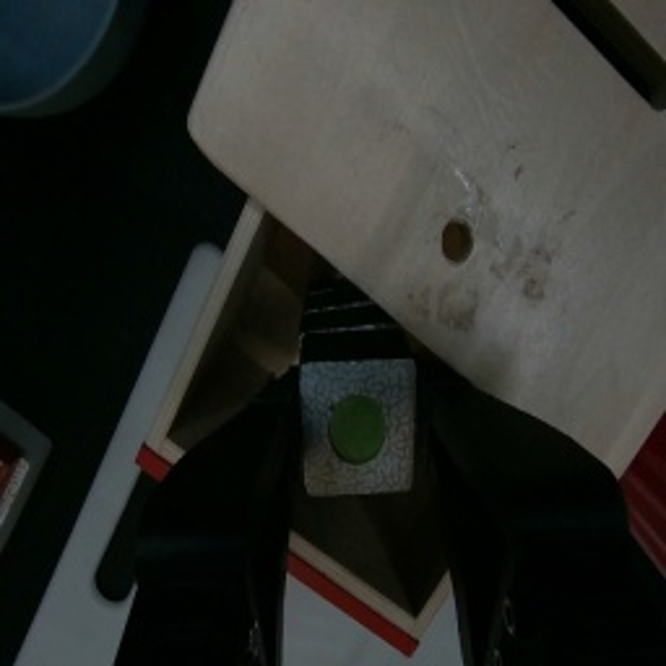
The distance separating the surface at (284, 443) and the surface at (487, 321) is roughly 2.5 inches.
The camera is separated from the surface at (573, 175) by 4.4 inches.
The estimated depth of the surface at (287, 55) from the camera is 4.2 inches.
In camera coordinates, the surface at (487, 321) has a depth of 4.7 inches.
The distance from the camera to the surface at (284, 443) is 4.0 inches.
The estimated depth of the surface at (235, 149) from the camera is 4.3 inches.
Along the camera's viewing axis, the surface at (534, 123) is 4.3 inches out.
